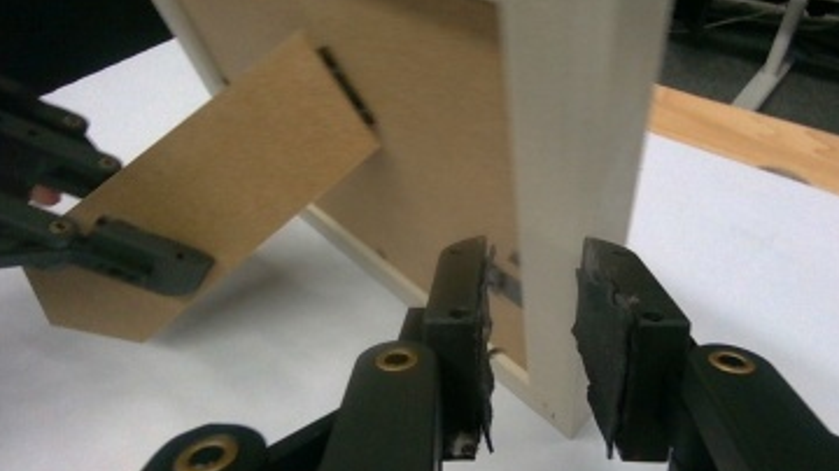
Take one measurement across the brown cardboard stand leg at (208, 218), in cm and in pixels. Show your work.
Actual span ≈ 5.0 cm
Edges: (153, 148), (241, 259)
Span in pixels = √((241 − 153)² + (259 − 148)²) = 142 px
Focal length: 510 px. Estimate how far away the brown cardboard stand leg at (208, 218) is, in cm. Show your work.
Distance from the camera = focal length × actual span ÷ span in pixels = 510 × 5.0 ÷ 142 = 18.0 cm
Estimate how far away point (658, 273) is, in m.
0.272
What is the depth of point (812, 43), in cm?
155.5
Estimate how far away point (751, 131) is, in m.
0.381
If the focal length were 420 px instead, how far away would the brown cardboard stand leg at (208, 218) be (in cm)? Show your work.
Distance from the camera = focal length × actual span ÷ span in pixels = 420 × 5.0 ÷ 142 = 14.8 cm
